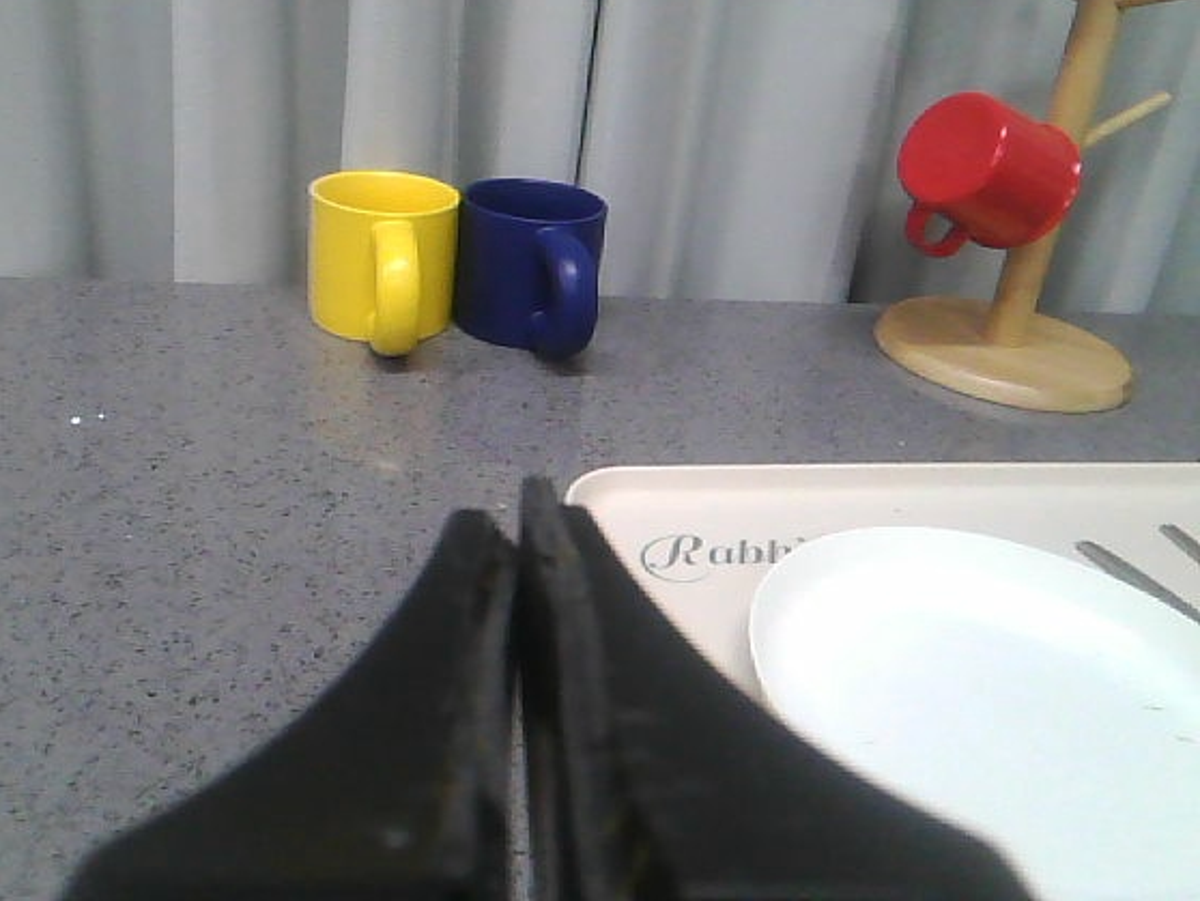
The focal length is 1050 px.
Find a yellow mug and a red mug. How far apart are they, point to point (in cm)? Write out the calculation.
Yellow mug: pixel (379, 261), depth: about 56.6 cm
Red mug: pixel (981, 168), depth: about 55.8 cm
Difference in the image plane: about 32.2 cm
Depth difference = 56.6 - 55.8 = 0.8 cm
Straight-line distance = sqrt(difference in the image plane^2 + depth difference^2) = sqrt(32.2^2 + 0.8^2) = 32.2 cm
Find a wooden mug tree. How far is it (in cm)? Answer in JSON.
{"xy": [1007, 353], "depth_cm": 65.6}
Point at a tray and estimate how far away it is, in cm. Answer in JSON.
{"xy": [700, 534], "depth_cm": 45.7}
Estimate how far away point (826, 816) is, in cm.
6.0
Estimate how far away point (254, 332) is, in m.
0.61
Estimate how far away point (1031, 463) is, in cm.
52.5
